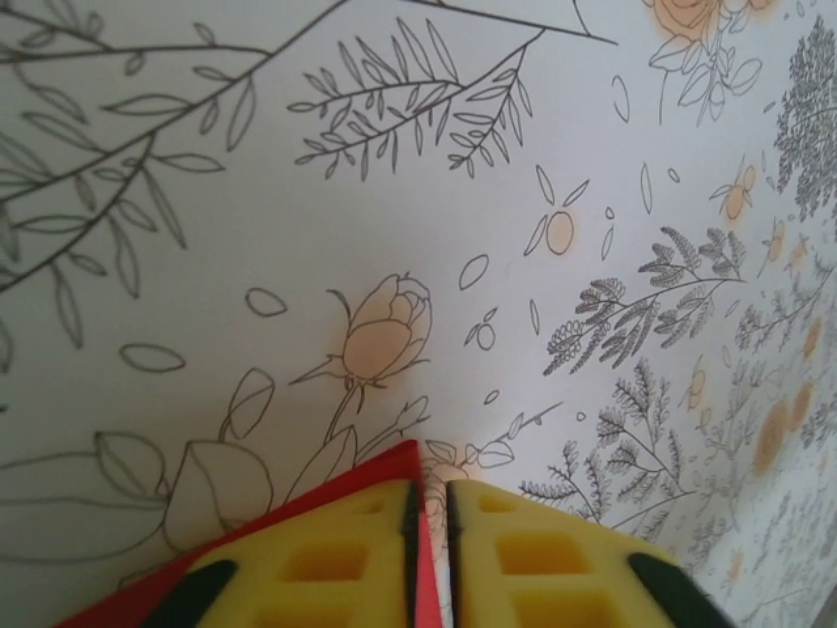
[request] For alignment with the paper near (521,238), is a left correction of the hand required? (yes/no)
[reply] No
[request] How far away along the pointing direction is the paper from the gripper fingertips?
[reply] The approach depth from the fingertips to the paper is about 0.028 m.
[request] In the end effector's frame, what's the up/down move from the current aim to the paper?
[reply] In the gripper's frame, the paper sits relative to its pointing line, up or down, at 0.041 m up.
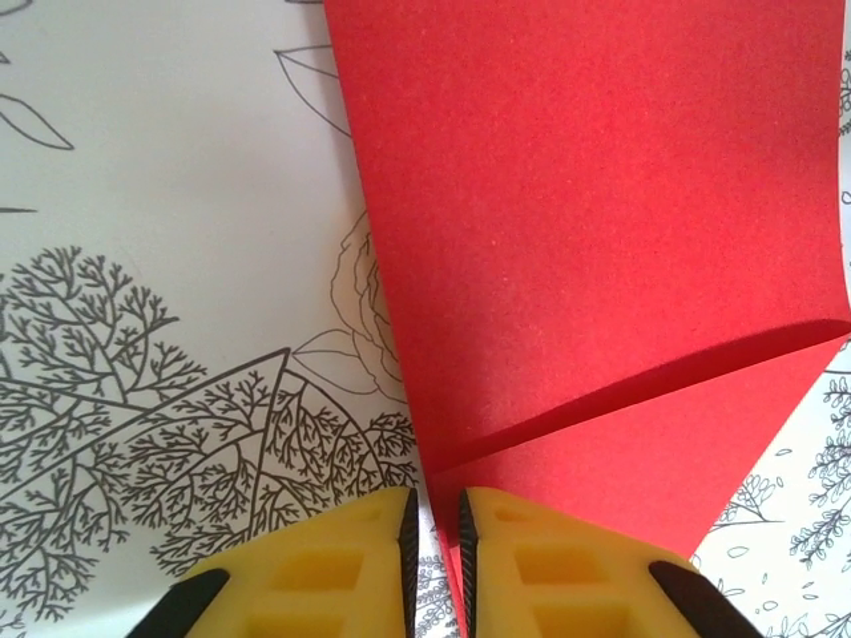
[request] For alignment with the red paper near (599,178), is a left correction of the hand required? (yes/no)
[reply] No
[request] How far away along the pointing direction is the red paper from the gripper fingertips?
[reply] The approach depth from the fingertips to the red paper is about 0.026 m.
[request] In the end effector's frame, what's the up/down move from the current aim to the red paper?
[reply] In the gripper's frame, the red paper sits relative to its pointing line, up or down, at 0.054 m up.
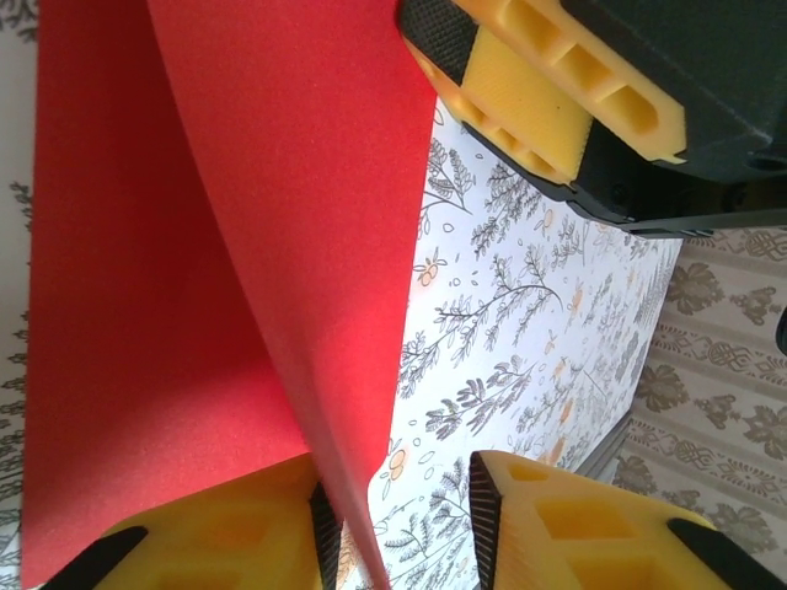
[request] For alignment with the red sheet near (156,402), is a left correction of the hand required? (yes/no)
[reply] Yes
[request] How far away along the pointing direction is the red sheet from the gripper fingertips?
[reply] The approach depth from the fingertips to the red sheet is about 0.008 m.
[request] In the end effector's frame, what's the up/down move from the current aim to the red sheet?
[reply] In the gripper's frame, the red sheet sits relative to its pointing line, up or down, at 0.010 m up.
